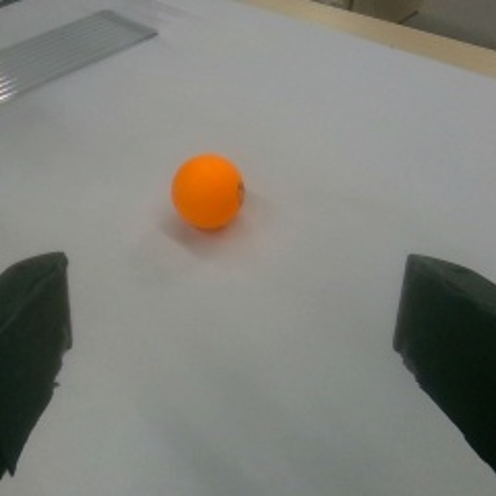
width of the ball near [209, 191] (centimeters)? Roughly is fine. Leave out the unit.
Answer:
4
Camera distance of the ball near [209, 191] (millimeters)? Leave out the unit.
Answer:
235
